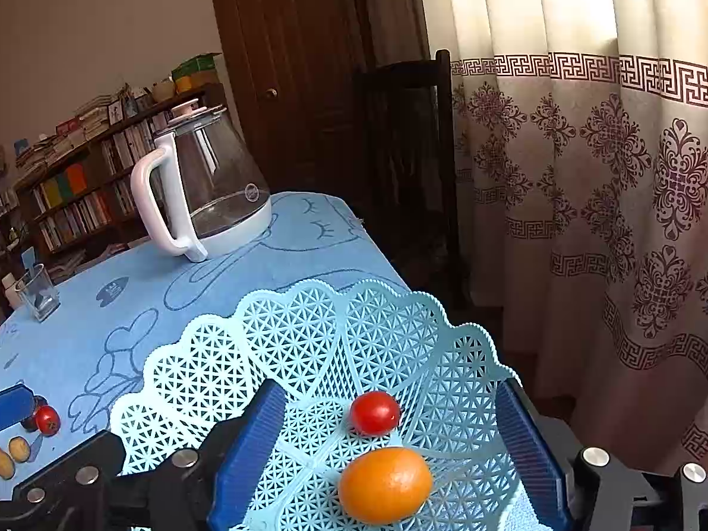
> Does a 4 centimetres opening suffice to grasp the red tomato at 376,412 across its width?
Yes
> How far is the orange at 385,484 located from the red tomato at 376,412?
Around 5.2 centimetres, point to point.
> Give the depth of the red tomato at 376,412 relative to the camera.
Its depth is about 19.1 centimetres.
